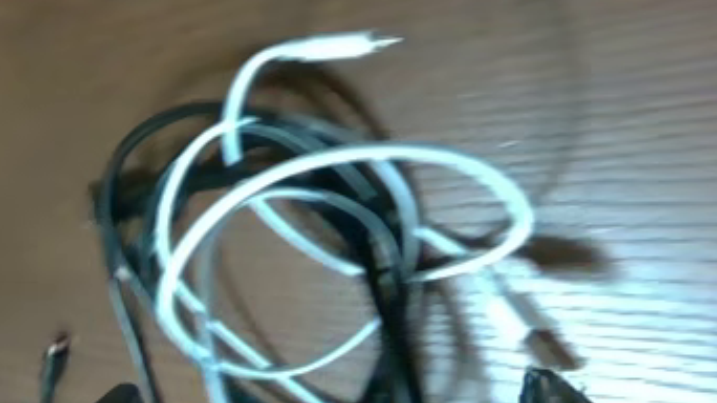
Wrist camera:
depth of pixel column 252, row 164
22.3 cm
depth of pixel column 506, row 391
21.6 cm
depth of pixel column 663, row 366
19.2 cm
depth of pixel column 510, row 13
18.3 cm
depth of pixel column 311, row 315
24.2 cm
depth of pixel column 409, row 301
21.8 cm
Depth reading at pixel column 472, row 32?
18.9 cm
